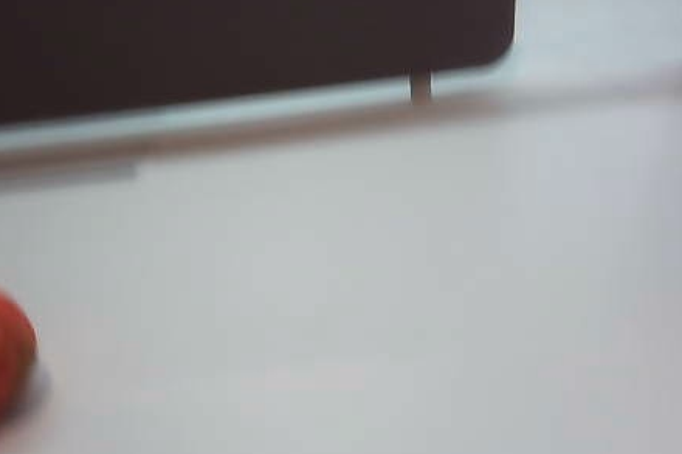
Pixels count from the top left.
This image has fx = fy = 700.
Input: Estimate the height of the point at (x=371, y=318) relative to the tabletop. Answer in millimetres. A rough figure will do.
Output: 0 mm
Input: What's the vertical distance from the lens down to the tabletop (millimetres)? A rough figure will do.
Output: 256 mm
